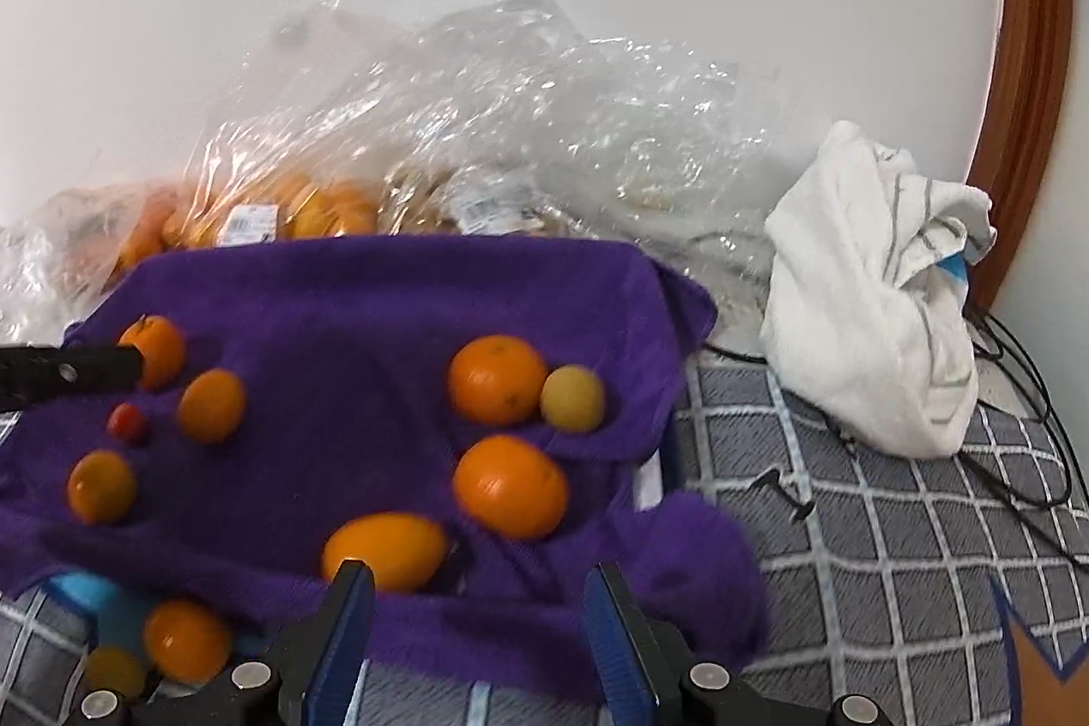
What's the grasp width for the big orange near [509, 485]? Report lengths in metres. The real width of the big orange near [509, 485] is roughly 0.040 metres.
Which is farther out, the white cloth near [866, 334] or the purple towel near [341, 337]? In this photo, of the white cloth near [866, 334] and the purple towel near [341, 337], the more distant one is the purple towel.
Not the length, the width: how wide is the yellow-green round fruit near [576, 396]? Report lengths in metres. The breadth of the yellow-green round fruit near [576, 396] is about 0.026 metres.
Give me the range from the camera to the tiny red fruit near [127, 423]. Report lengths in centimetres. Looking through the camera, the tiny red fruit near [127, 423] is about 22.6 centimetres away.
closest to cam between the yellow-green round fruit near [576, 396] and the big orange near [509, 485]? Between the yellow-green round fruit near [576, 396] and the big orange near [509, 485], the one more in the foreground is the big orange.
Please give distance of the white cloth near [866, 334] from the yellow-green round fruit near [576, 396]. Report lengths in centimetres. Between the white cloth near [866, 334] and the yellow-green round fruit near [576, 396], the distance is 13.6 centimetres.
